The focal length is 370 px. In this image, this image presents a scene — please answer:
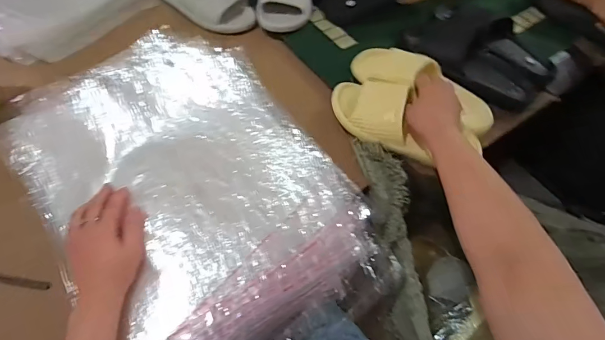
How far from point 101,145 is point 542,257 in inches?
21.94

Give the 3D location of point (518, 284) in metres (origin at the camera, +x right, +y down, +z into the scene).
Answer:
(0.205, 0.110, 0.373)

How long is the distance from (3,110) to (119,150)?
22.6 cm

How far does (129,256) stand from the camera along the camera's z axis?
0.440 meters

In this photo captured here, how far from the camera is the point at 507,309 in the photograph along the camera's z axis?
14.52 inches

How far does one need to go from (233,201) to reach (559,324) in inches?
14.37

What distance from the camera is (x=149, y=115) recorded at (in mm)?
559

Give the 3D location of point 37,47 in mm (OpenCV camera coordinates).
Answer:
(-458, -210, 611)

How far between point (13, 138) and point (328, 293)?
0.477 metres

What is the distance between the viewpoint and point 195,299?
0.437 meters

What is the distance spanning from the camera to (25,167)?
0.475 meters

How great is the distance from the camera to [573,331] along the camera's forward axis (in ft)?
1.035

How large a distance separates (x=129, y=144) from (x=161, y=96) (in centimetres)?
9.3

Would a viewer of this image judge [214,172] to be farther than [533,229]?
Yes

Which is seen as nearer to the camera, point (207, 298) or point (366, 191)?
point (207, 298)

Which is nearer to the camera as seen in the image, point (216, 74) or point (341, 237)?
point (341, 237)

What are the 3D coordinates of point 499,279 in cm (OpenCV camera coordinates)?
(19.7, 11.0, 39.2)

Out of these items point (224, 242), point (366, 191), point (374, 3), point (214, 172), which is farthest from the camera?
point (374, 3)

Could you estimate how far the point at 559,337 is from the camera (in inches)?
12.49

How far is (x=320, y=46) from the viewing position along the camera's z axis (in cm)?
74.0

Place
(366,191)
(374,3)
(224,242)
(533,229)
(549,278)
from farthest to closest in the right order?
(374,3)
(366,191)
(224,242)
(533,229)
(549,278)

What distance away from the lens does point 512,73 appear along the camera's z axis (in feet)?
2.419

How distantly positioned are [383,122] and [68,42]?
0.567m
